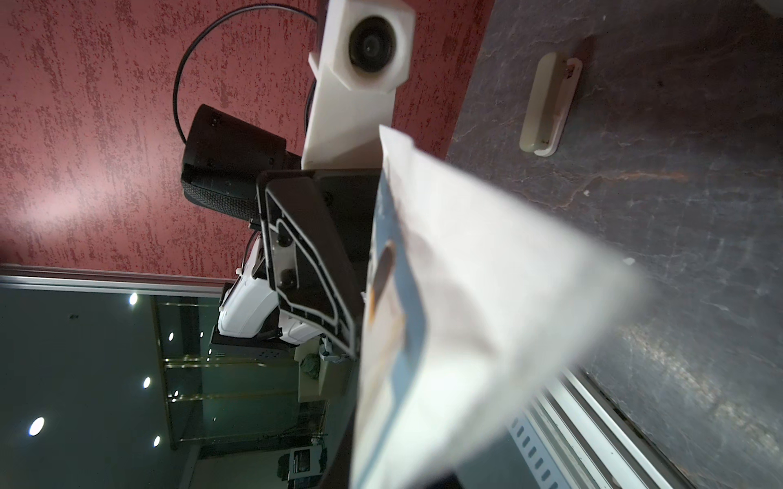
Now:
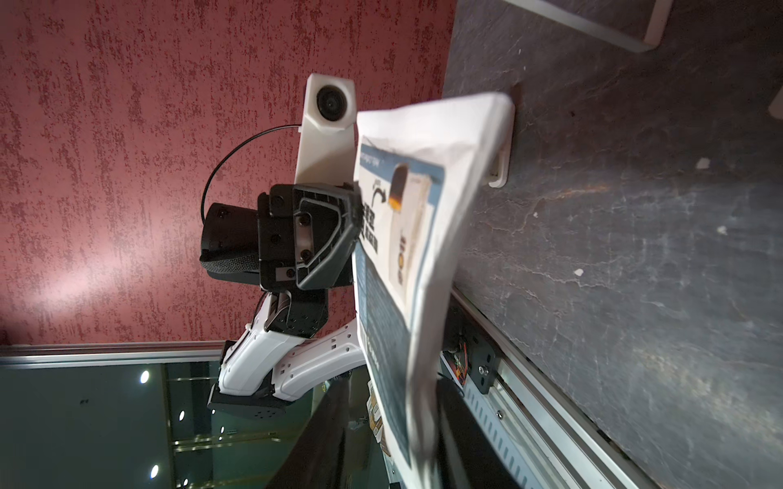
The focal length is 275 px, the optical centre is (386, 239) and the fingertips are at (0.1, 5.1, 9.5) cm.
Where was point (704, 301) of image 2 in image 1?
[779, 313]
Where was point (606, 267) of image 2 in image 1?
[665, 261]
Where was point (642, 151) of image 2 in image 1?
[746, 141]
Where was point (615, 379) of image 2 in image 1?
[650, 369]
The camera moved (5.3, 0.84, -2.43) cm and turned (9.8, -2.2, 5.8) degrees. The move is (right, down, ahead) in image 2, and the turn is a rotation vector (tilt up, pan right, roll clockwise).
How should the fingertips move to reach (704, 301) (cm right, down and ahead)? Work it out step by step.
In image 1: (779, 313)
Lens distortion: small
Without the rotation = (779, 313) rotated by (-9.8, 2.2, -5.8) degrees = (844, 326)
Shift in x = 844 - 704 = 140 px
Pixels from centre = 844 - 386 = 458 px
Depth = (focal length × move right - pixels from centre × move ahead) / shift = (275 × 5.3 - 458 × (-2.43)) / 140 = (1457.5 - (-1112.94)) / 140 = 2570.44 / 140 = 18.4 cm
Right of the camera ≈ 21.4 cm
Down from the camera ≈ 3.9 cm
Offset = (right, down, depth) - fingertips = (21.4, 3.9, 18.4) - (0.1, 5.1, 9.5) = (21.3, -1.2, 8.9) cm
Between the fingers? no
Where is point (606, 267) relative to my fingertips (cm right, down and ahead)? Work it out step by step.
In image 1: (665, 261)
Lens distortion: small
Without the rotation = (665, 261) rotated by (-9.8, 2.2, -5.8) degrees = (697, 280)
Shift in x = 697 - 606 = 91 px
Pixels from centre = 697 - 386 = 311 px
Depth = (focal length × move right - pixels from centre × move ahead) / shift = (275 × 5.3 - 311 × (-2.43)) / 91 = (1457.5 - (-755.73)) / 91 = 2213.23 / 91 = 24.3 cm
Right of the camera = (x - centre x) × depth / focal length = (606 - 386) × 24.3 / 275 = 19.4 cm
Down from the camera = (y - centre y) × depth / focal length = (267 - 239) × 24.3 / 275 = 2.5 cm
Offset = (right, down, depth) - fingertips = (19.4, 2.5, 24.3) - (0.1, 5.1, 9.5) = (19.3, -2.6, 14.8) cm
Between the fingers? no
